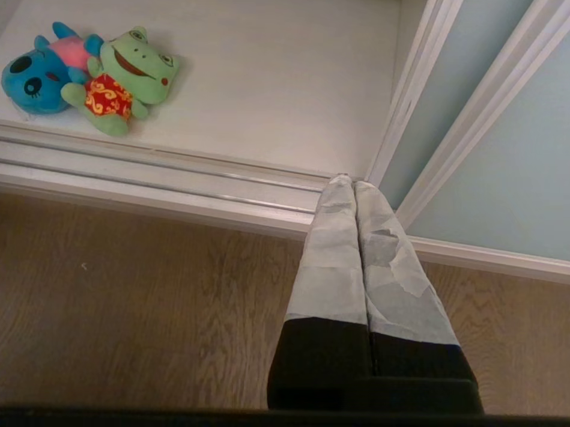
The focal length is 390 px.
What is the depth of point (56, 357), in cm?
66.1
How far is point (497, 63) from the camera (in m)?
0.30
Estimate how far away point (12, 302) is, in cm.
68.6
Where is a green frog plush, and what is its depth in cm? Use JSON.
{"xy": [133, 71], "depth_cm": 67.4}
